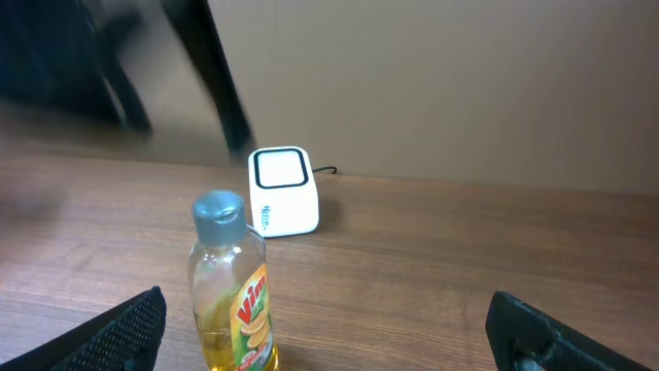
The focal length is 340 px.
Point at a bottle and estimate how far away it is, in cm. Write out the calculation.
Position in the image: (228, 272)
Edge pixels: (189, 287), (267, 278)
Size in the image = √((267 - 189)² + (287 - 278)²) = 79 px
True size ≈ 5.0 cm
Distance from the camera = focal length × true size / size in the image = 340 × 5.0 / 79 = 21.5 cm
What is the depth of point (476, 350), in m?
0.292
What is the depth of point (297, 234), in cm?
46.0
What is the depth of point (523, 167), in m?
0.576
